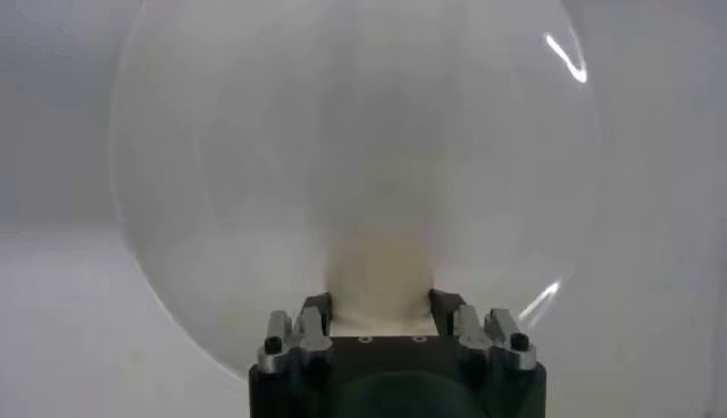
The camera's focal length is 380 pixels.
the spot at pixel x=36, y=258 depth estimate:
8.1 in
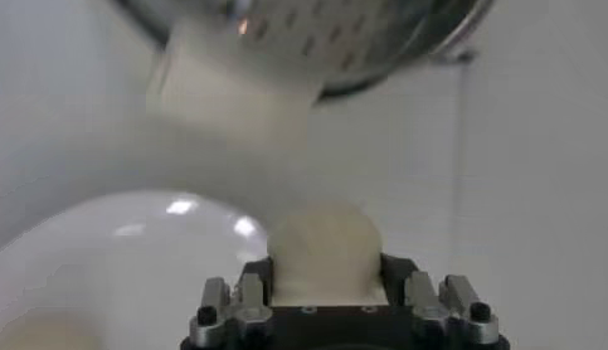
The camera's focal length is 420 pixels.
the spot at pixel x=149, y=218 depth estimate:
14.5 in
